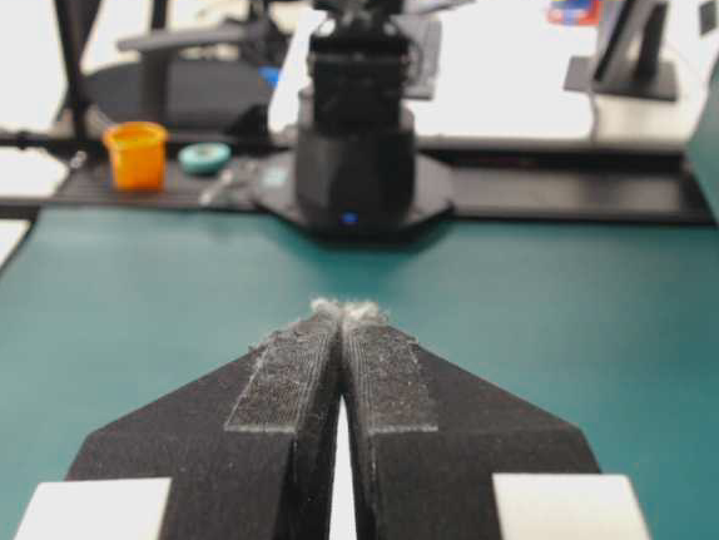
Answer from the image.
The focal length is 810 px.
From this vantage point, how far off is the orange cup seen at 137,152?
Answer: Around 89.8 cm
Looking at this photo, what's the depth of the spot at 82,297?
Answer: Around 72.2 cm
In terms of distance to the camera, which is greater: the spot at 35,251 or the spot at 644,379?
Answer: The spot at 35,251
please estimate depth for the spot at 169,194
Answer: Around 90.6 cm
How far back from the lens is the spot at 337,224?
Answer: Around 81.1 cm
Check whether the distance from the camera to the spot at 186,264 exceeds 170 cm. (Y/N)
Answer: N
